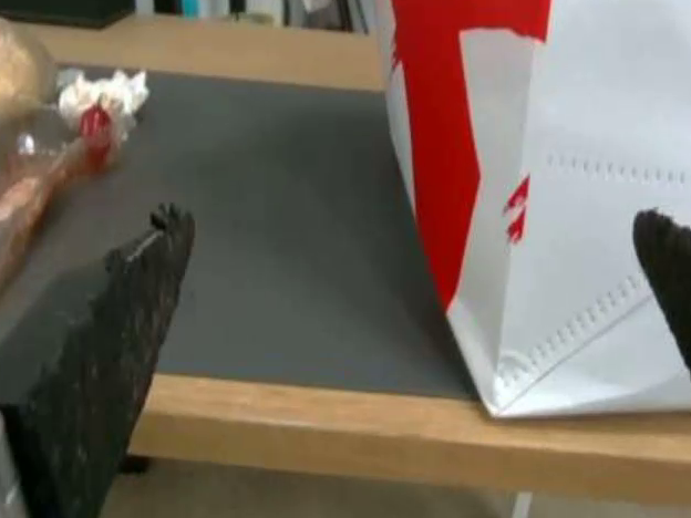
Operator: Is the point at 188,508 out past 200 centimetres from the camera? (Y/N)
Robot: N.
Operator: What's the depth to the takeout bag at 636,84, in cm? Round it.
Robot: 21 centimetres.
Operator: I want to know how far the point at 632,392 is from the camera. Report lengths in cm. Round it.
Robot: 26 centimetres.
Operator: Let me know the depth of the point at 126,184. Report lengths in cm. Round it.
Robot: 41 centimetres.
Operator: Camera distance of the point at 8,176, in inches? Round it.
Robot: 16 inches.
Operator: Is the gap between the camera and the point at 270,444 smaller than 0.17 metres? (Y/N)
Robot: N.
